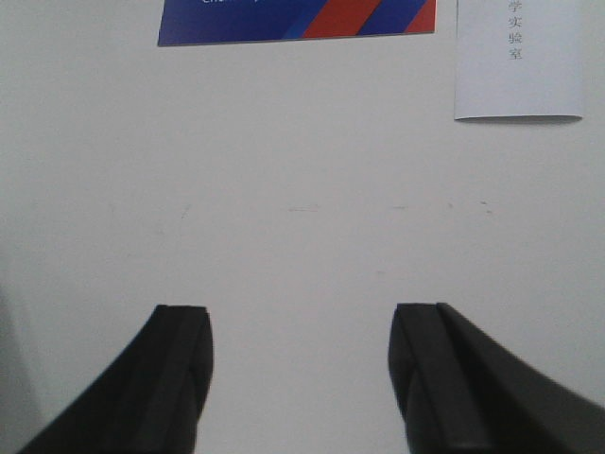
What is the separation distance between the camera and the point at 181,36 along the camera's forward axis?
0.944m

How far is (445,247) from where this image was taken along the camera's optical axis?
0.787 m

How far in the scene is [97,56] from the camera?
916 mm

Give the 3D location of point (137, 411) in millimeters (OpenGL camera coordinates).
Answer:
(-28, -34, -80)

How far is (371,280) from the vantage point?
0.816 m

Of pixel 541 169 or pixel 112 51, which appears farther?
pixel 112 51

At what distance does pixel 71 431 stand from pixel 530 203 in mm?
725

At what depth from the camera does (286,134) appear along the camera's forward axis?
81.1 centimetres

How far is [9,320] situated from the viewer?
92.9 cm

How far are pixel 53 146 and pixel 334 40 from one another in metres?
0.567

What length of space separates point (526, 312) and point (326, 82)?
0.506 metres

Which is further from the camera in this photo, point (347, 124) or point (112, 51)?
point (112, 51)

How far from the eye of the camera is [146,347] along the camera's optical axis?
9.7 cm

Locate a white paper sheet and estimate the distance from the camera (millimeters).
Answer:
(518, 59), 810 millimeters

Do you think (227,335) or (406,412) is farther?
(227,335)

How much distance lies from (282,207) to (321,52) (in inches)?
11.55

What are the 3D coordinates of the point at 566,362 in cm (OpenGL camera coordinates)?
(40.8, -23.1, -72.9)

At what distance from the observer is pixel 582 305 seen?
2.420 ft
